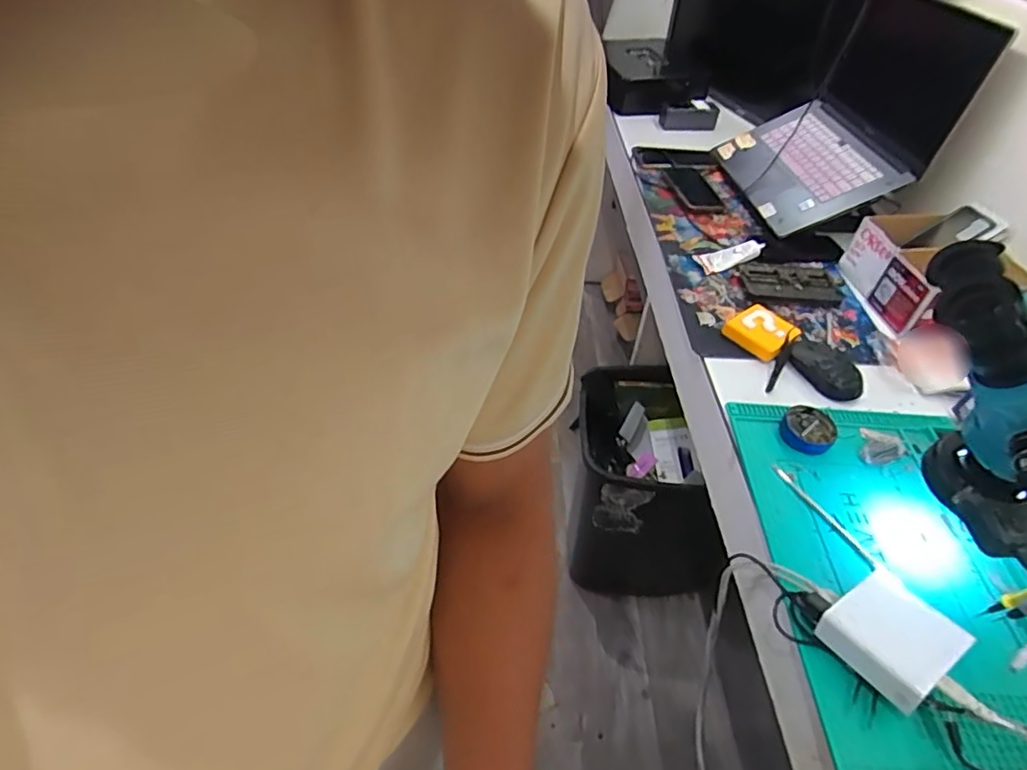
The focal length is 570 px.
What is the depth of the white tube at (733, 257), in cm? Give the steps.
Opposite edges: (696, 262), (765, 244)
Physical size ≈ 11.9 cm
Apparent size = √((765 − 696)² + (262 − 244)²) = 71 px
Distance from the camera = focal length × physical size ÷ apparent size = 570 × 11.9 ÷ 71 = 95.5 cm
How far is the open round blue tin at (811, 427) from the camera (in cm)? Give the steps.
Opposite edges: (778, 430), (837, 430)
Physical size ≈ 7.2 cm
Apparent size = 837 − 778 = 59 px
Distance from the camera = focal length × physical size ÷ apparent size = 570 × 7.2 ÷ 59 = 69.6 cm
